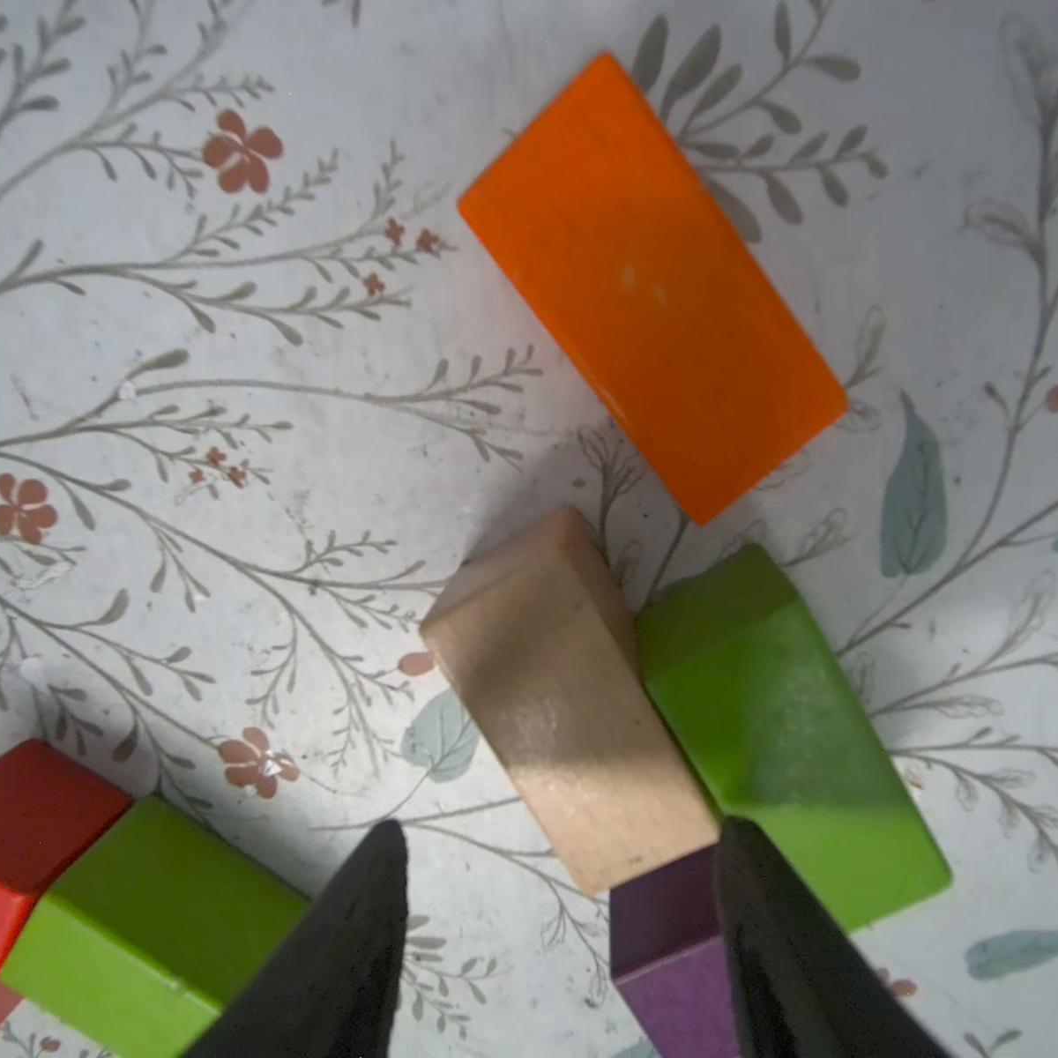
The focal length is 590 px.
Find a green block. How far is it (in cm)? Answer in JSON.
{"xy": [747, 685], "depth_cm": 10.2}
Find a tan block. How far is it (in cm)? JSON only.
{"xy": [529, 619], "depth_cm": 10.2}
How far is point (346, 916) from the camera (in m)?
0.073
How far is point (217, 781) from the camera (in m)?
0.148
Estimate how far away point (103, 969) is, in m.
0.125
